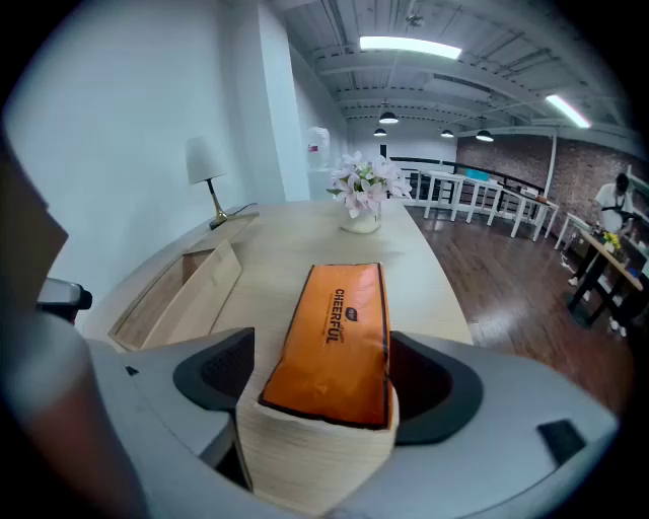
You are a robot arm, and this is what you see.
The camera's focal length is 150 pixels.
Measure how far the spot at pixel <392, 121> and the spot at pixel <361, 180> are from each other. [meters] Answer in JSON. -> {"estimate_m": 4.40}
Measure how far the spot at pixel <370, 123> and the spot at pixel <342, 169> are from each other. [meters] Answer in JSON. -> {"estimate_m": 5.64}
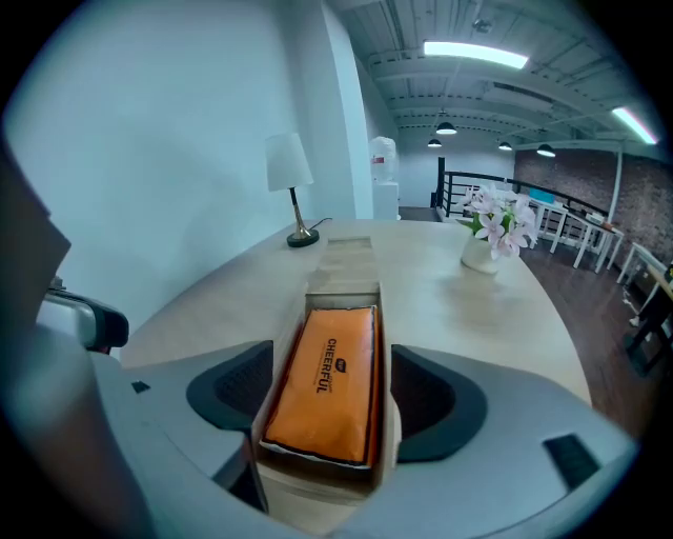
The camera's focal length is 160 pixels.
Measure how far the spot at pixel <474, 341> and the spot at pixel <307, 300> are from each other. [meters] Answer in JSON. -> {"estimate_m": 0.27}
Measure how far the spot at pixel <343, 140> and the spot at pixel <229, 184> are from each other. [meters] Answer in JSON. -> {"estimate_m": 0.74}
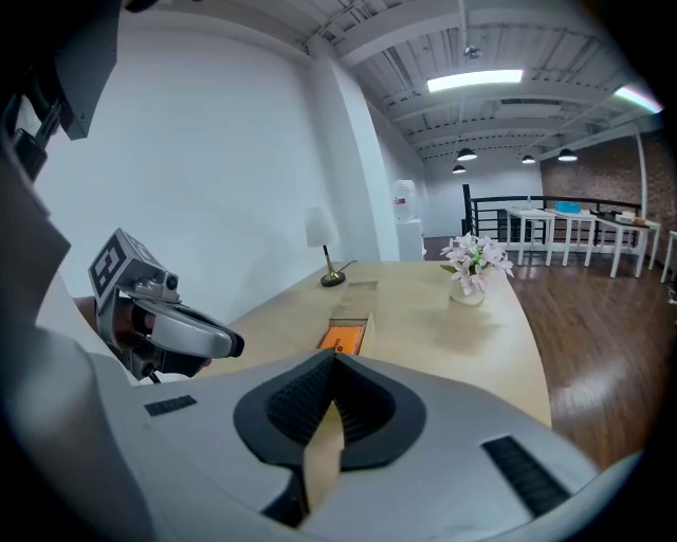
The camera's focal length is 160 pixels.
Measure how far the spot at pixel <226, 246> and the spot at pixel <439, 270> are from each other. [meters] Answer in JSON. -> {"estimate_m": 0.96}
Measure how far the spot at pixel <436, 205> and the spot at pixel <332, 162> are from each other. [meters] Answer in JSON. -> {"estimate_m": 4.89}
